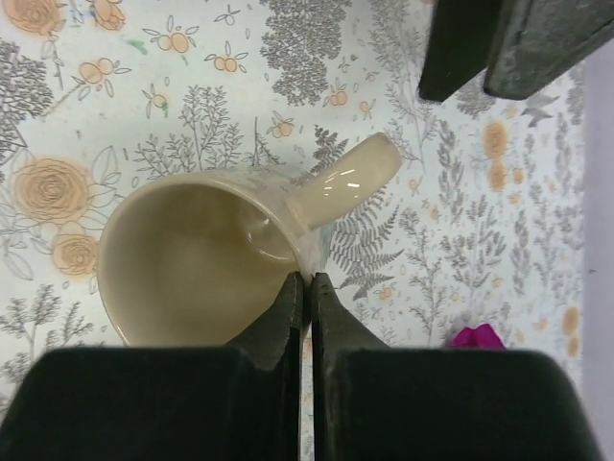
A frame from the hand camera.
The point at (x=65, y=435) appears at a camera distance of 29mm.
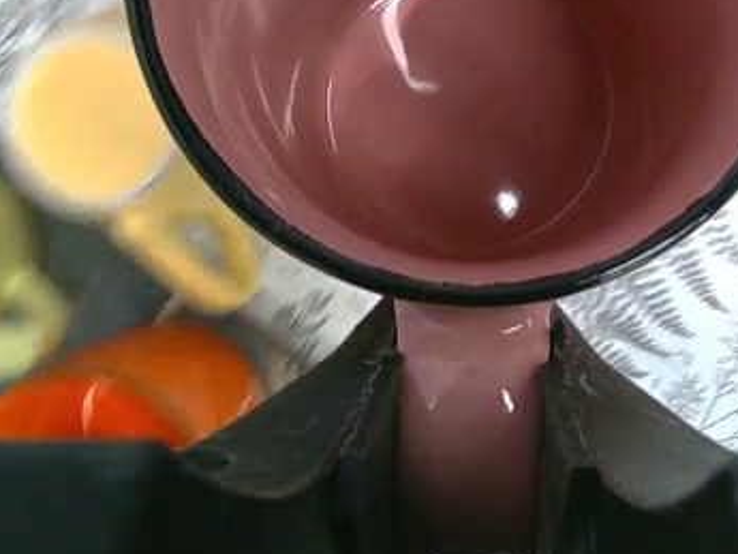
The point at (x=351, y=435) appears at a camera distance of 84mm.
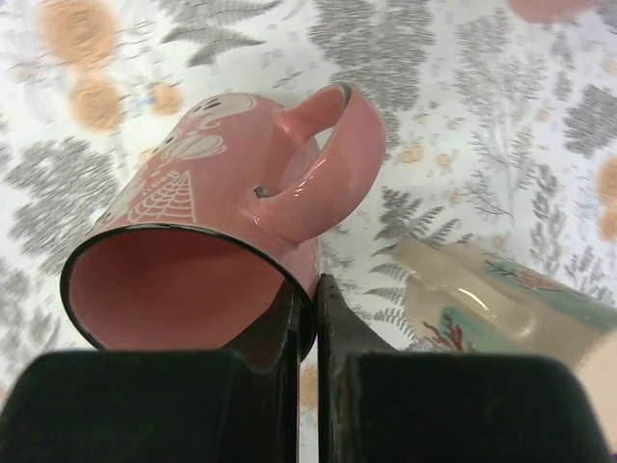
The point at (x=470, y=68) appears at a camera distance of 279mm.
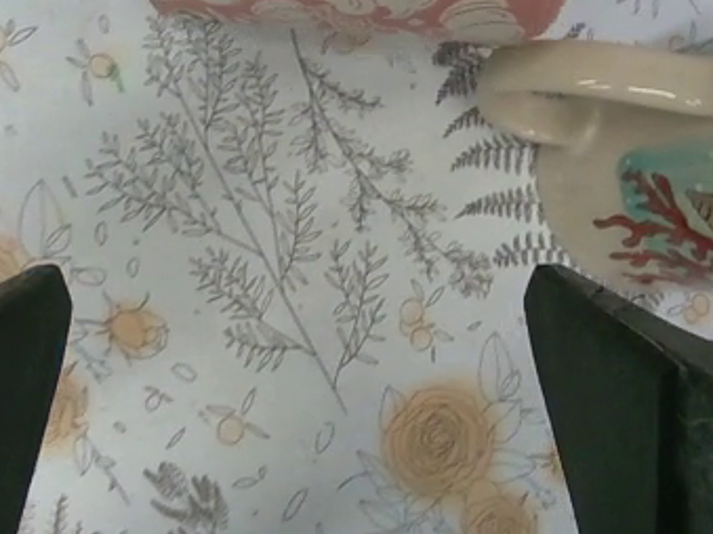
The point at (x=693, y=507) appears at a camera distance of 94mm.
